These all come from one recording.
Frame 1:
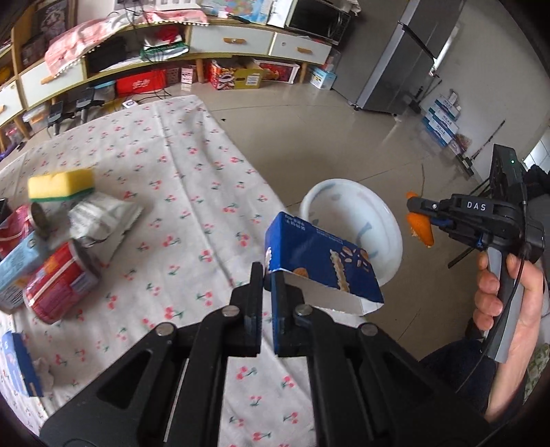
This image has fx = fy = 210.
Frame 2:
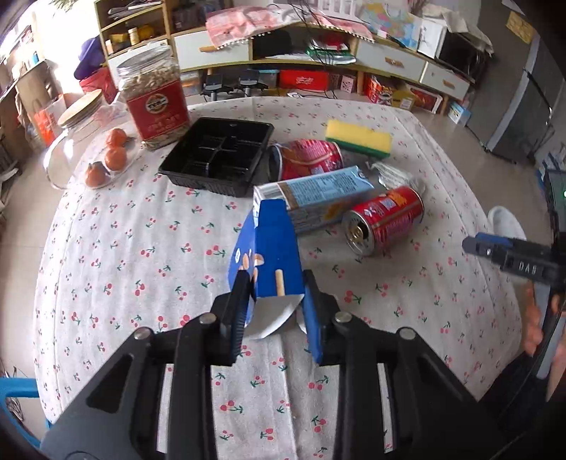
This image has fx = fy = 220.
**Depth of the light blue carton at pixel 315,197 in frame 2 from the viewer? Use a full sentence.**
Relative to the camera, the light blue carton at pixel 315,197 in frame 2 sits at a depth of 18.6 centimeters.

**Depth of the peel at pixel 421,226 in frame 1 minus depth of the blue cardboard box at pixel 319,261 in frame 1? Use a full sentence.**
The distance from the camera to the peel at pixel 421,226 in frame 1 exceeds that to the blue cardboard box at pixel 319,261 in frame 1 by 7.2 centimeters.

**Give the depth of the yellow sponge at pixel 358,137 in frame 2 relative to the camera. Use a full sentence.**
The z-distance from the camera to the yellow sponge at pixel 358,137 in frame 2 is 24.1 centimeters.

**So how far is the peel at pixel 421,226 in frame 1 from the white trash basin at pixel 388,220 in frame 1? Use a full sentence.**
distance from the peel at pixel 421,226 in frame 1 to the white trash basin at pixel 388,220 in frame 1 is roughly 13.5 centimeters

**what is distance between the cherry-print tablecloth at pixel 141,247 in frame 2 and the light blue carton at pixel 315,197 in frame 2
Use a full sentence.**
The segment joining the cherry-print tablecloth at pixel 141,247 in frame 2 and the light blue carton at pixel 315,197 in frame 2 has a length of 18.9 centimeters.

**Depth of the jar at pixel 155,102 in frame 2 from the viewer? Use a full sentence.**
From where the picture was taken, the jar at pixel 155,102 in frame 2 is about 23.4 centimeters away.

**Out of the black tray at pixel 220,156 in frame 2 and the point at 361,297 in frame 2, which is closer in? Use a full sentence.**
Of the two, the black tray at pixel 220,156 in frame 2 and the point at 361,297 in frame 2, the one nearest the camera is the point at 361,297 in frame 2.

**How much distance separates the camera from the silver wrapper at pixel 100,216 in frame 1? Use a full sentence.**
Seen from the camera, the silver wrapper at pixel 100,216 in frame 1 lies at a depth of 17.1 centimeters.

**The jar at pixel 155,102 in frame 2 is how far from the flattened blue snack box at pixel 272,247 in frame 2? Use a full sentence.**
The Euclidean distance from the flattened blue snack box at pixel 272,247 in frame 2 to the jar at pixel 155,102 in frame 2 measures 26.7 centimeters.

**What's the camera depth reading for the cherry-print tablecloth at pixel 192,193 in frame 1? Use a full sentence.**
In camera coordinates, the cherry-print tablecloth at pixel 192,193 in frame 1 has a depth of 24.3 centimeters.

